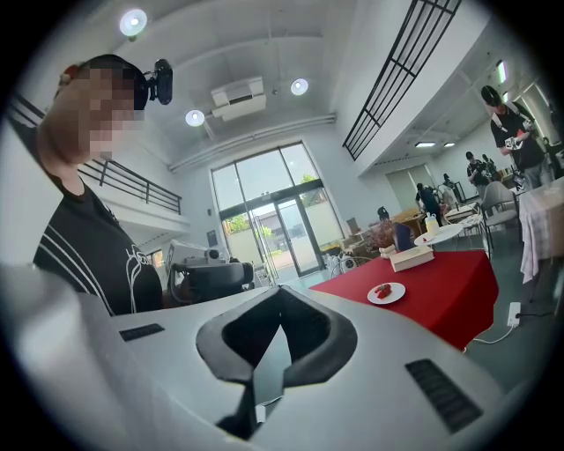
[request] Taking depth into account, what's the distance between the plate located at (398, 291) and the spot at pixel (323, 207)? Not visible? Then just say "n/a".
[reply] 3.61 metres
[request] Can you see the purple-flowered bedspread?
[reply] no
